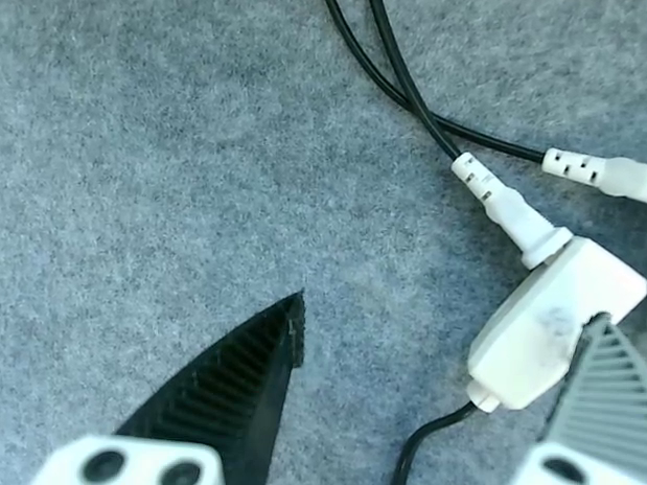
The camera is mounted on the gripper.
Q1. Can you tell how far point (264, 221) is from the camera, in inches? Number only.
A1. 7.6

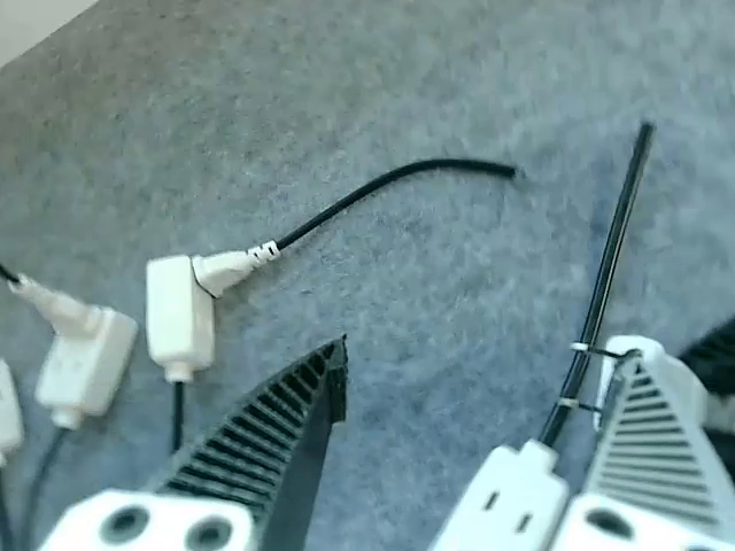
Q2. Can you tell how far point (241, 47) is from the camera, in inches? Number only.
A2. 14.9

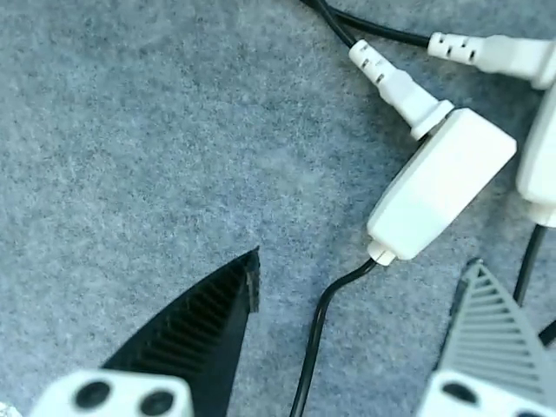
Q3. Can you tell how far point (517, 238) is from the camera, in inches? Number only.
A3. 6.2

